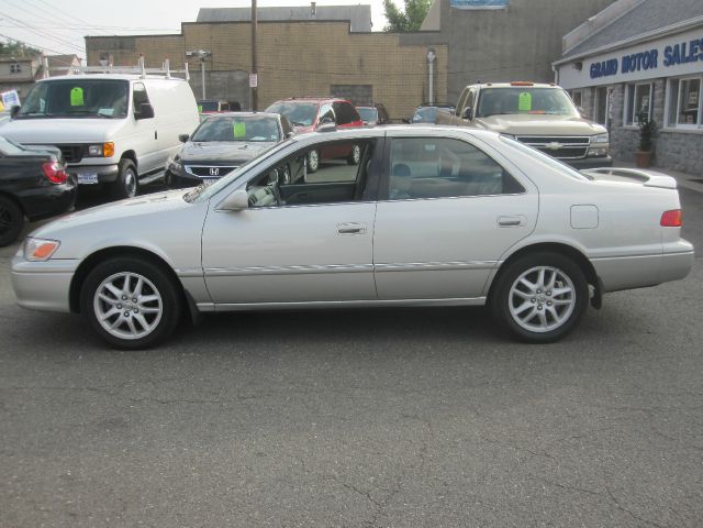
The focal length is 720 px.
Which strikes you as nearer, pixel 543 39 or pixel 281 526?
pixel 281 526

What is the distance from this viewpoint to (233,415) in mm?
4117

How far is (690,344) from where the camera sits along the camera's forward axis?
5.22m

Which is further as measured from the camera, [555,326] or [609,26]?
[609,26]

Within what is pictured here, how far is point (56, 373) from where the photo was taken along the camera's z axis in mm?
4801

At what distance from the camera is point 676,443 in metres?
3.71

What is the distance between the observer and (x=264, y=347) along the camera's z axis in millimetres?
5293

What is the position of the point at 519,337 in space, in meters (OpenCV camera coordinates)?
(1.22, 0.53, 5.23)

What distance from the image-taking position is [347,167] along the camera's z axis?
5598 mm

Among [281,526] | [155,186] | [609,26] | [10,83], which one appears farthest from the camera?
[10,83]

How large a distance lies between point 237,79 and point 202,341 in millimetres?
39389

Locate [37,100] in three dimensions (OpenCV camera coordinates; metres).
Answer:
(-5.30, -2.76, 12.11)

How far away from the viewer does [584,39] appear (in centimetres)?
3397

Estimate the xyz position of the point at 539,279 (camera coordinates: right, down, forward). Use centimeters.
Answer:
(136, 11, 517)

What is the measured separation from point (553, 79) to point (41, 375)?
36489mm

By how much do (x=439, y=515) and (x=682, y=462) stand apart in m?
1.31

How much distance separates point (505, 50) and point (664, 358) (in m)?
36.2

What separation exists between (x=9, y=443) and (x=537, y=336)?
138 inches

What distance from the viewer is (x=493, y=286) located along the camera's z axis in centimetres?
522

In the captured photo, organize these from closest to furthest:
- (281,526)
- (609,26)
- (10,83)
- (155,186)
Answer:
(281,526), (155,186), (609,26), (10,83)

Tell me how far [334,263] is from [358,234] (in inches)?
10.4

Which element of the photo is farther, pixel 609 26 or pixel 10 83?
pixel 10 83

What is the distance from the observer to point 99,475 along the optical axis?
136 inches
